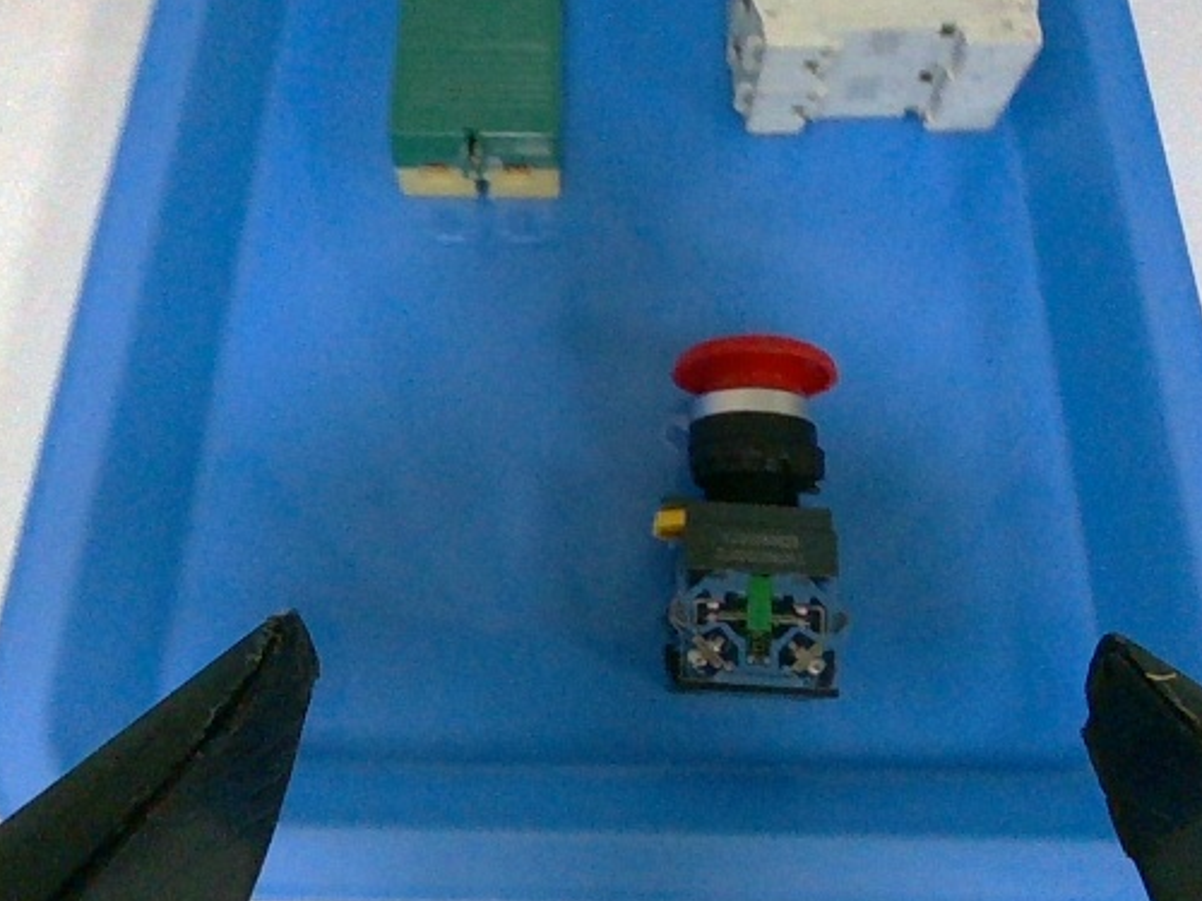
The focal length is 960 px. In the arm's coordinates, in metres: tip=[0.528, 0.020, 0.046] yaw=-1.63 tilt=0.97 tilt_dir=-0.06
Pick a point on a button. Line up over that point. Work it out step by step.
Button: pixel (758, 520)
Going straight down, the gripper lands at: (619, 757)
Offset right in the picture ≈ 0.027 m
Offset up in the picture ≈ 0.045 m
Picture right, in the arm's axes = (cos(yaw), sin(yaw)) = (cos(-1.63), sin(-1.63)) = (-0.059, -0.998)
Picture up, in the arm's axes = (-sin(yaw), cos(yaw)) = (0.998, -0.059)
Move = offset right × picture right + offset up × picture up = 0.027 × (-0.059, -0.998) + 0.045 × (0.998, -0.059) = (0.043, -0.030) m
Goal = tip + move = (0.528, 0.020) + (0.043, -0.030) = (0.571, -0.010) m
Length of the move = √(0.043² + (-0.030)²) = 0.052 m
Lined up already (within 0.02 m)? 0.052 ≥ 0.02, so no
